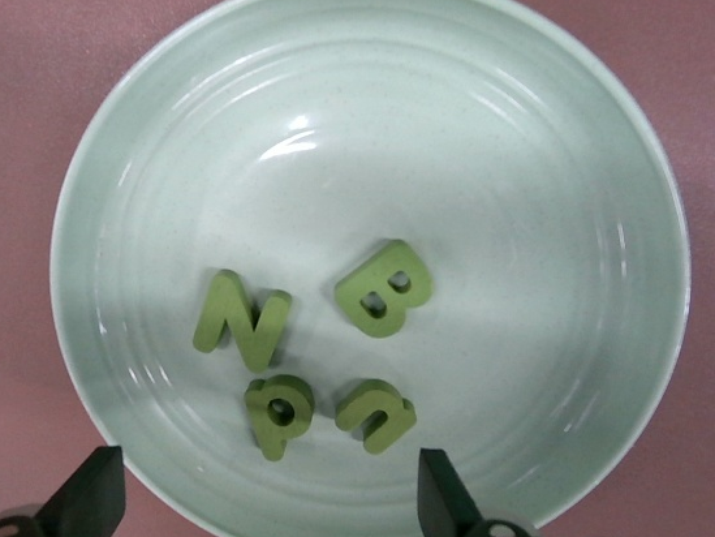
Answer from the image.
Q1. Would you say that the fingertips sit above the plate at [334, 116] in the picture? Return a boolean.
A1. false

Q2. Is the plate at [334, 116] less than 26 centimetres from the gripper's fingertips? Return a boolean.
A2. true

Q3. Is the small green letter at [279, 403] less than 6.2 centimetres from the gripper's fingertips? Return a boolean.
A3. true

